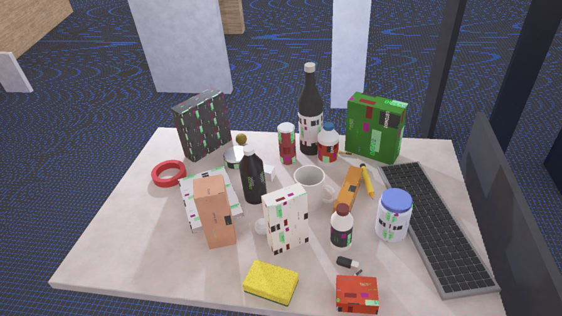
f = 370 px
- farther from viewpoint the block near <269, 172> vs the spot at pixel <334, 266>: The block near <269, 172>.
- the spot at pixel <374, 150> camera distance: 113.0 centimetres.
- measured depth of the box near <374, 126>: 107.8 centimetres.
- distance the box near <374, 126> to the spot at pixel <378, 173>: 14.2 centimetres.
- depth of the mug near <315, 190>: 95.7 centimetres.
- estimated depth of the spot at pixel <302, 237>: 90.8 centimetres.
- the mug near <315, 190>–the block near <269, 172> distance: 18.7 centimetres.
